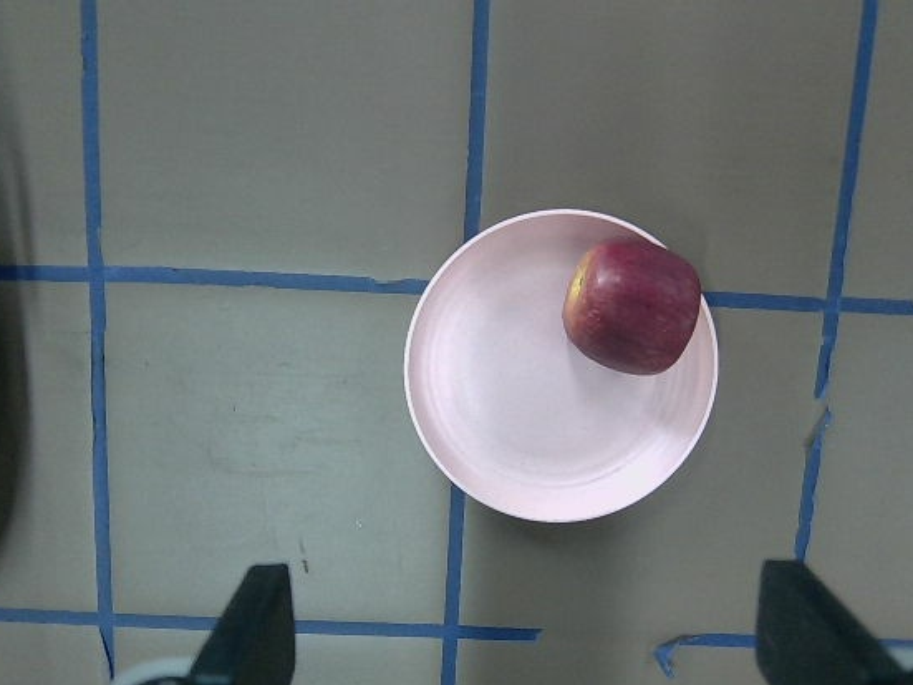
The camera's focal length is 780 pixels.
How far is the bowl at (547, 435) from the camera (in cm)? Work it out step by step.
Actual span ≈ 19.8 cm
Edge pixels: (464, 244), (653, 489)
Apparent span = √((653 − 464)² + (489 − 244)²) = 309 px
Distance = focal length × actual span / apparent span = 780 × 19.8 / 309 = 50.0 cm
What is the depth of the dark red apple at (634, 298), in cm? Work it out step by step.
Actual span ≈ 7.4 cm
Edge pixels: (606, 366), (658, 245)
Apparent span = √((658 − 606)² + (366 − 245)²) = 132 px
Distance = focal length × actual span / apparent span = 780 × 7.4 / 132 = 43.7 cm
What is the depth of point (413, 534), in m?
0.528
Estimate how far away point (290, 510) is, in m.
0.523
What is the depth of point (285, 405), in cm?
51.1
